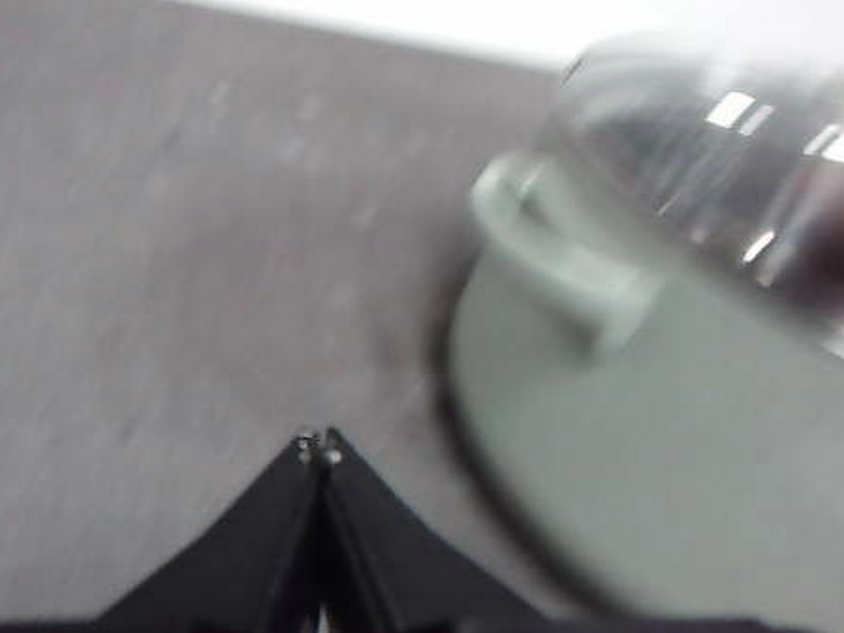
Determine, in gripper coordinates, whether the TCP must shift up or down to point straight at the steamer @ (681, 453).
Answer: Down.
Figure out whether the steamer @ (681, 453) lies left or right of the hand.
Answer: Right.
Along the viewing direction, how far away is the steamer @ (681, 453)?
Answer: ~0.251 metres.
